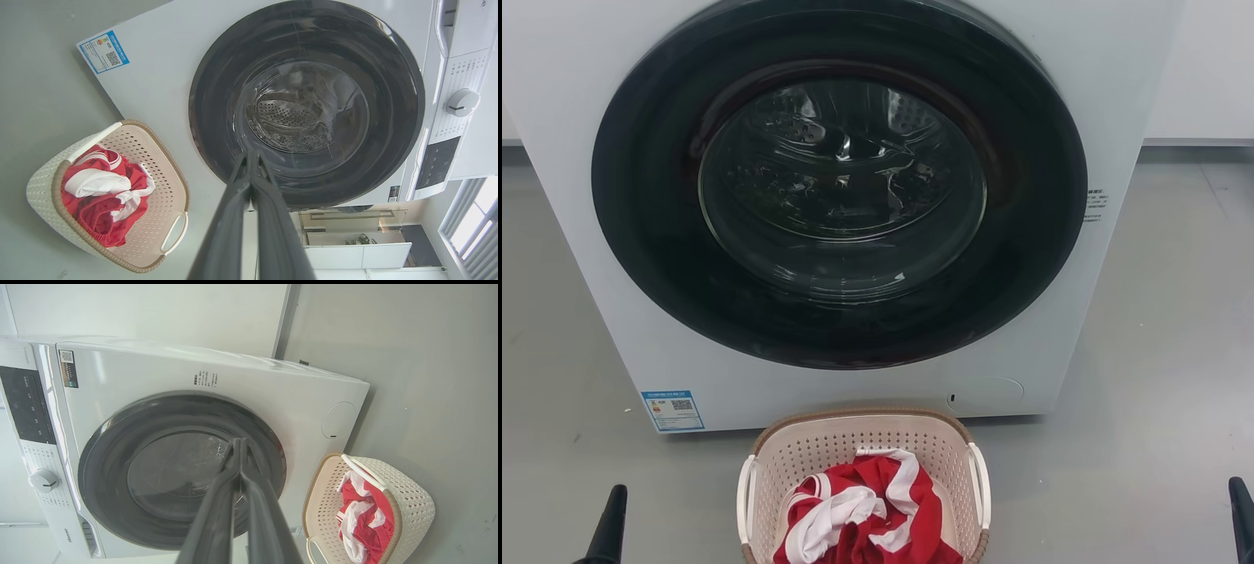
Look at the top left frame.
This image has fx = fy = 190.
Distance of the basket seen at (163, 187) from the lens? (in cm) Round it. -> The camera is 52 cm from the basket seen at (163, 187).
Report the depth value at the point at (109, 161). (in cm) Round it. -> 42 cm.
Out of the point at (368, 162) and the point at (305, 147), which one is the farther away? -> My answer is the point at (305, 147).
